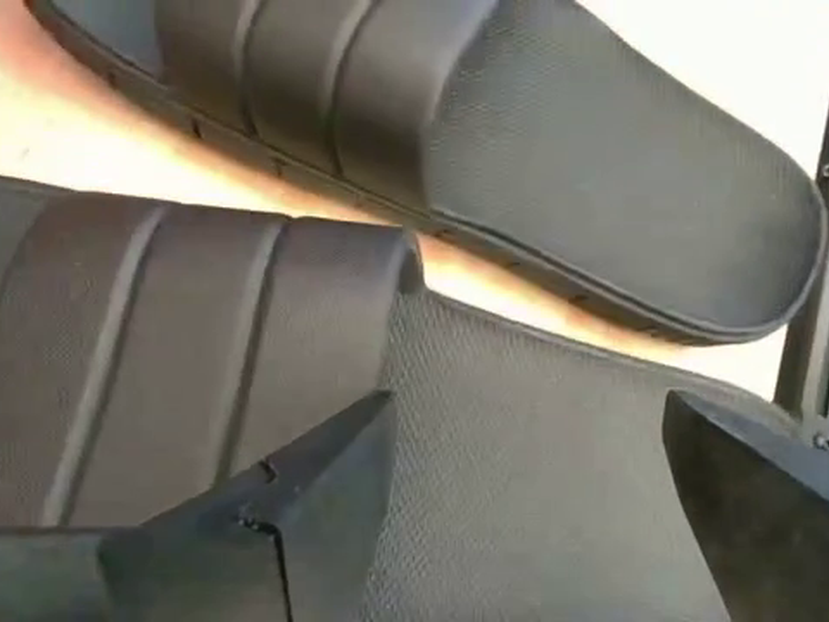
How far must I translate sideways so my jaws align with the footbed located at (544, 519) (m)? 0.016 metres to the right, roughly.
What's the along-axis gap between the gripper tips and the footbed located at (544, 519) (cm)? 4.9 centimetres more.
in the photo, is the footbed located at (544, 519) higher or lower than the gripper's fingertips The footbed located at (544, 519) is lower in the photo.
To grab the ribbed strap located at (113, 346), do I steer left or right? Left!
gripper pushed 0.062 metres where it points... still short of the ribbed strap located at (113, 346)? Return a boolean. false
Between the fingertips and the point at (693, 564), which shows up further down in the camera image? The point at (693, 564) is further down in the camera image.
